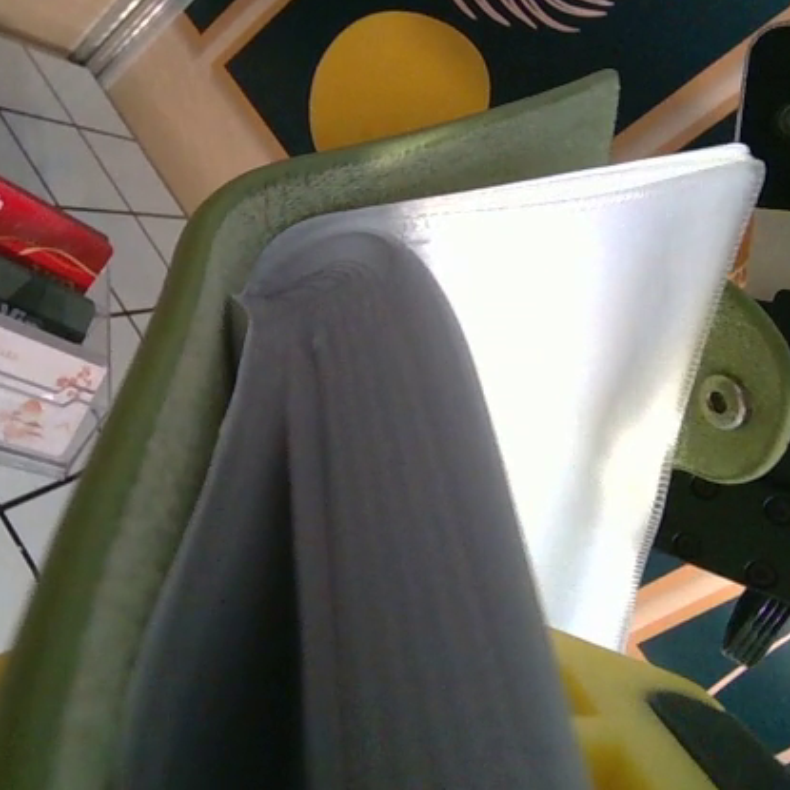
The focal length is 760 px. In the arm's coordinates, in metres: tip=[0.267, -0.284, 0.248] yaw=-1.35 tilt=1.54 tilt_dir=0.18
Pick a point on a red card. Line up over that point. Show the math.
Red card: at (31, 227)
Going straight down, the gripper lands: left of the image
Offset right in the image: about -0.045 m (measured in the arm's xy plane; from this camera angle, the point appears right of the landing spot)
Offset up in the image: about 0.314 m
Image right, in the arm's axes = (cos(yaw), sin(yaw)) = (cos(-1.35), sin(-1.35)) = (0.219, -0.976)
Image up, in the arm's axes = (-sin(yaw), cos(yaw)) = (0.976, 0.219)
Move = offset right * image right + offset up * image up = -0.045 * (0.219, -0.976) + 0.314 * (0.976, 0.219) = (0.297, 0.113) m
Target = tip + move = (0.267, -0.284) + (0.297, 0.113) = (0.564, -0.171) m
Distance to move = sqrt(0.297^2 + 0.113^2) = 0.318 m
Already lined up (within 0.02 m)? 0.318 >= 0.02, so no
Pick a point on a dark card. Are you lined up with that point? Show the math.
Dark card: at (25, 301)
Going straight down, the gripper lands: left of the image
Offset right in the image: about -0.022 m (measured in the arm's xy plane; from this camera angle, the point appears right of the landing spot)
Offset up in the image: about 0.288 m
Image right, in the arm's axes = (cos(yaw), sin(yaw)) = (cos(-1.35), sin(-1.35)) = (0.219, -0.976)
Image up, in the arm's axes = (-sin(yaw), cos(yaw)) = (0.976, 0.219)
Move = offset right * image right + offset up * image up = -0.022 * (0.219, -0.976) + 0.288 * (0.976, 0.219) = (0.276, 0.085) m
Target = tip + move = (0.267, -0.284) + (0.276, 0.085) = (0.543, -0.199) m
Distance to move = sqrt(0.276^2 + 0.085^2) = 0.289 m
Lined up (within 0.02 m)? 0.289 >= 0.02, so no
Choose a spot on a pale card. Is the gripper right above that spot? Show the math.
Pale card: at (6, 393)
Going straight down, the gripper lands: left of the image
Offset right in the image: about -0.001 m
Offset up in the image: about 0.248 m
Image right, in the arm's axes = (cos(yaw), sin(yaw)) = (cos(-1.35), sin(-1.35)) = (0.219, -0.976)
Image up, in the arm's axes = (-sin(yaw), cos(yaw)) = (0.976, 0.219)
Move = offset right * image right + offset up * image up = -0.001 * (0.219, -0.976) + 0.248 * (0.976, 0.219) = (0.242, 0.055) m
Target = tip + move = (0.267, -0.284) + (0.242, 0.055) = (0.509, -0.229) m
Distance to move = sqrt(0.242^2 + 0.055^2) = 0.248 m
Lined up (within 0.02 m)? 0.248 >= 0.02, so no
